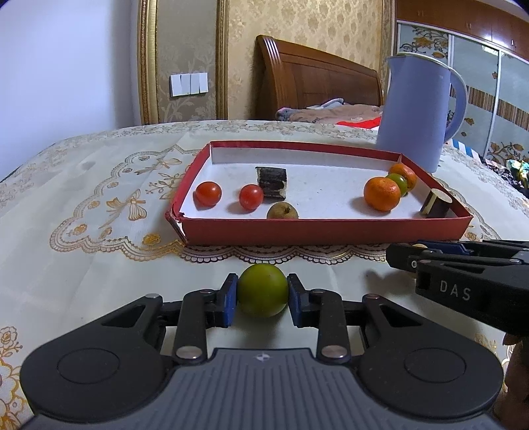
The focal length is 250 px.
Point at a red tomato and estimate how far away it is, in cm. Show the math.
Location: (250, 196)
Opposite edges: (241, 206), (260, 187)
Span in the image = sqrt((260 - 241)^2 + (206 - 187)^2) = 27 px
True span: about 2.7 cm
Distance = focal length * true span / span in the image = 250 * 2.7 / 27 = 25.0 cm
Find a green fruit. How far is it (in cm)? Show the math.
Location: (261, 285)
Opposite edges: (262, 263), (262, 316)
Span in the image = 316 - 263 = 53 px
True span: about 3.1 cm
Distance = focal length * true span / span in the image = 250 * 3.1 / 53 = 14.6 cm
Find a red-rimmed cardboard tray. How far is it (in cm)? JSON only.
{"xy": [327, 178], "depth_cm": 33.6}
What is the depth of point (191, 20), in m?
0.733
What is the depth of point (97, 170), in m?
0.355
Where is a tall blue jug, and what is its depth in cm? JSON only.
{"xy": [414, 129], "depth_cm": 38.8}
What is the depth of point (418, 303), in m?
0.164
